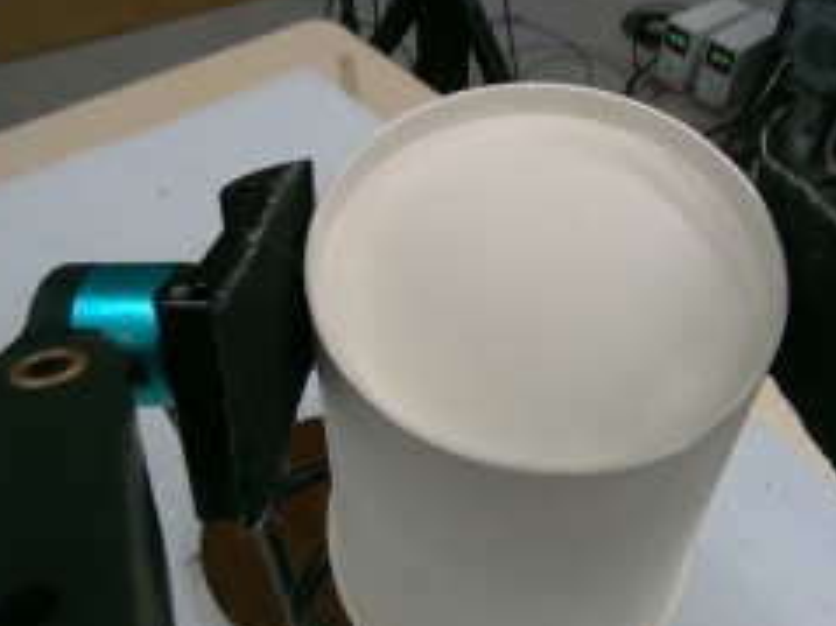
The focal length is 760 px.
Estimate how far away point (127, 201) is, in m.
0.480
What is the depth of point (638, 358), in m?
0.086
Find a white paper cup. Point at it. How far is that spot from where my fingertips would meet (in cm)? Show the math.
Where the fingertips would meet: pixel (531, 302), depth ≈ 11.2 cm
White paper cup: pixel (547, 271), depth ≈ 9.3 cm
Forward = object depth - fingertip depth = 9.3 - 11.2 = -1.9 cm
Right of the fingertips ≈ 0.0 cm
Down from the fingertips ≈ -0.5 cm
Straight-line distance = √(forward² + right² + down²) = √((-1.9)² + 0.0² + (-0.5)²) = 2.0 cm
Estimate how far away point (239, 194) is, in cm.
9.5
